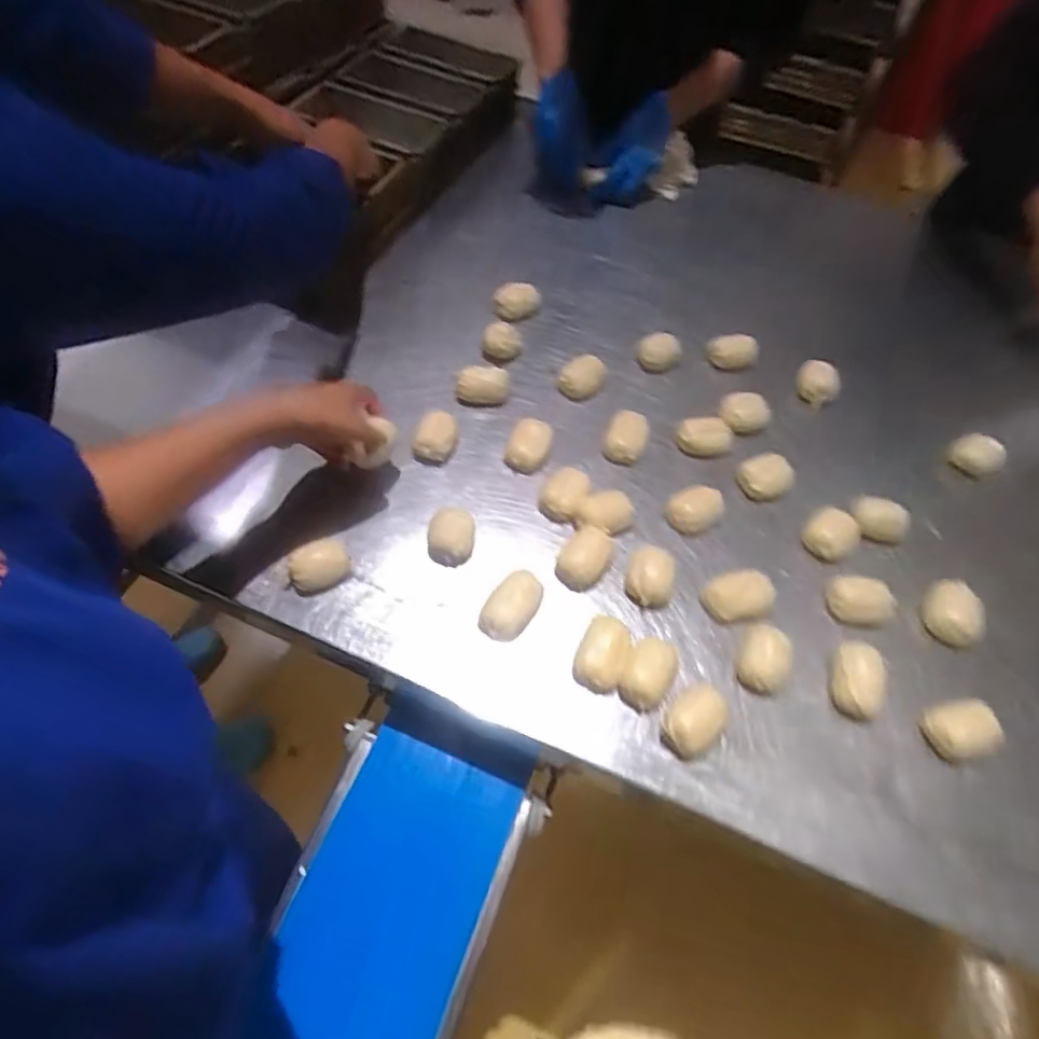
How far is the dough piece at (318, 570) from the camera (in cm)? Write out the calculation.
Opposite edges: (288, 579), (348, 554)
Physical span ≈ 6.0 cm
Span in pixels = √((348 - 288)² + (579 - 554)²) = 65 px
Focal length ≈ 640 px
Depth = focal length × physical span / span in pixels = 640 × 6.0 / 65 = 59.1 cm
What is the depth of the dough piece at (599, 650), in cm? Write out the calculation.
Opposite edges: (616, 618), (589, 690)
Physical span ≈ 6.7 cm
Span in pixels = √((616 - 589)² + (690 - 618)²) = 77 px
Depth = focal length × physical span / span in pixels = 640 × 6.7 / 77 = 55.7 cm
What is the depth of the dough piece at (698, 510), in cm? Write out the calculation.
Opposite edges: (665, 510), (724, 510)
Physical span ≈ 6.1 cm
Span in pixels = 724 - 665 = 59 px
Depth = focal length × physical span / span in pixels = 640 × 6.1 / 59 = 66.2 cm
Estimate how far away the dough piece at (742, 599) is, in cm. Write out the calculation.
Opposite edges: (700, 596), (776, 596)
Physical span ≈ 7.2 cm
Span in pixels = 776 - 700 = 76 px
Depth = focal length × physical span / span in pixels = 640 × 7.2 / 76 = 60.6 cm
